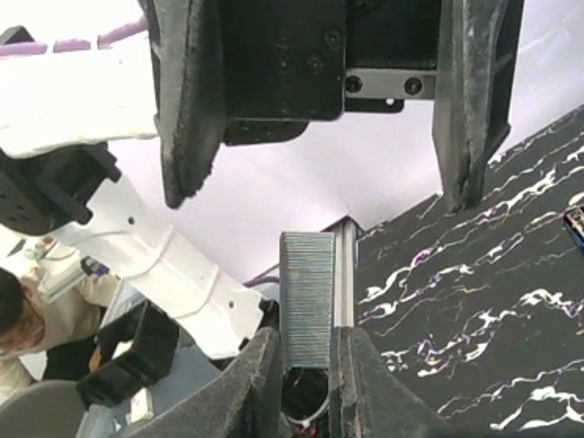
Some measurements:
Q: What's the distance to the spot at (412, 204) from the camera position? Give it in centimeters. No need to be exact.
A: Roughly 87 centimeters.
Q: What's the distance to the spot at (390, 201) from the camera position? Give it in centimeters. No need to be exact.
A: Roughly 88 centimeters.
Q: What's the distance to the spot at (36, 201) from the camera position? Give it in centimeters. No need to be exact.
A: Roughly 46 centimeters.
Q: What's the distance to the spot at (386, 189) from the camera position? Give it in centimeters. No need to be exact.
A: Roughly 87 centimeters.
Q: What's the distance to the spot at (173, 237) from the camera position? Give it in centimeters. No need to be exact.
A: Roughly 55 centimeters.
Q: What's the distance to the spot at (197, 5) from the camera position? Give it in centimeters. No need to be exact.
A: Roughly 15 centimeters.
